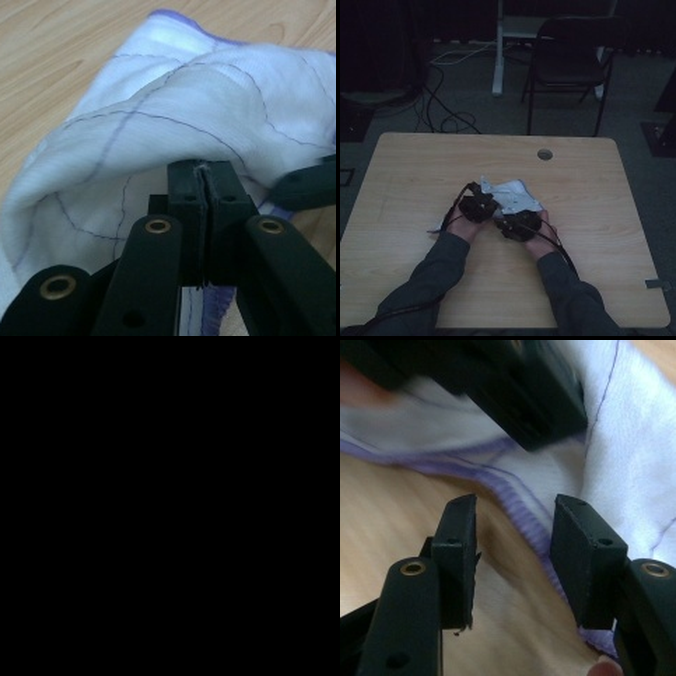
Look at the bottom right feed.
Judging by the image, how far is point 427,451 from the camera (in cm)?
14.1

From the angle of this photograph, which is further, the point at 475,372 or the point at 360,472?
the point at 360,472

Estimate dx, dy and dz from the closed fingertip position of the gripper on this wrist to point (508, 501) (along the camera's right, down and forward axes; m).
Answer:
(0.000, -0.009, 0.021)

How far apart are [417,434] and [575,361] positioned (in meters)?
0.078

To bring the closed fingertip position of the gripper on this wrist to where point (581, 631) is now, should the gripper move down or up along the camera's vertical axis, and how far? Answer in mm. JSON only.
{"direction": "down", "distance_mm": 40}

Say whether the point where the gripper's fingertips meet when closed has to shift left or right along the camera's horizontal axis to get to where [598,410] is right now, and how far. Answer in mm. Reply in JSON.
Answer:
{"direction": "right", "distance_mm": 27}

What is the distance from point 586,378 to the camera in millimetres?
96

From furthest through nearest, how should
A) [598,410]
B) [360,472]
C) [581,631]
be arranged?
[360,472] → [581,631] → [598,410]

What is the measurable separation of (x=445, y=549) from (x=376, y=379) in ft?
0.141

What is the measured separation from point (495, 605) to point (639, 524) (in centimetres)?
6.0

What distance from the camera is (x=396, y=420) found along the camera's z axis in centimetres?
14.1

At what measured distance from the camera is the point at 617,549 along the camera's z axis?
0.071 meters

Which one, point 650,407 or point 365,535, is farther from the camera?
point 365,535

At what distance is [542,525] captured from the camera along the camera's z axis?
11.8 centimetres

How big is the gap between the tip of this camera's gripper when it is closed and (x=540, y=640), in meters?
0.044

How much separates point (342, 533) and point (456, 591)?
0.249 feet

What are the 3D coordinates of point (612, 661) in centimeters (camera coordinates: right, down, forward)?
(3.2, 4.8, 9.8)

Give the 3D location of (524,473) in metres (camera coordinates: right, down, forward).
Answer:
(0.006, -0.015, 0.130)

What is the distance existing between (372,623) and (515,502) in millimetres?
85

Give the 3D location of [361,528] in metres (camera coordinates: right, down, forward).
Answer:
(-0.063, 0.009, 0.125)

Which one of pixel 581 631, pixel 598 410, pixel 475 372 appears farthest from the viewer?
pixel 581 631

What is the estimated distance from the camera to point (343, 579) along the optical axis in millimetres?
113

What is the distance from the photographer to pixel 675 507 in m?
0.112

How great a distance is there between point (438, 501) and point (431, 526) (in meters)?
0.013

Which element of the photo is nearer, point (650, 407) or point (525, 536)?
point (650, 407)

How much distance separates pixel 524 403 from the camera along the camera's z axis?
3.40 inches

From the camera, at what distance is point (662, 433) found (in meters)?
0.102
